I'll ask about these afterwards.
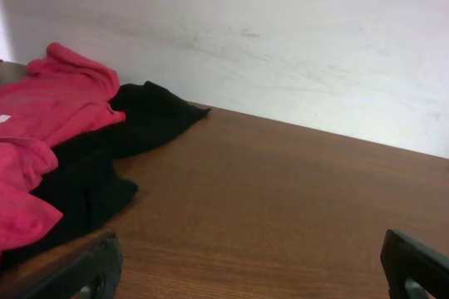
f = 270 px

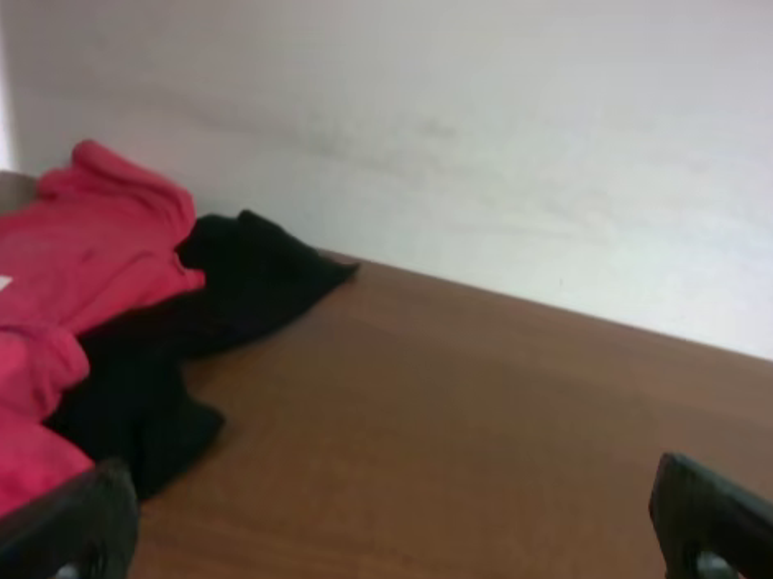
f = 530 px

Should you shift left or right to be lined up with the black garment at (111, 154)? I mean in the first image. I'd say left.
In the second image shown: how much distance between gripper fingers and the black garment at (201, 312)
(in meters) About 0.390m.
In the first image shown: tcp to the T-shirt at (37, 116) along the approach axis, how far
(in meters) Looks like 0.279m.
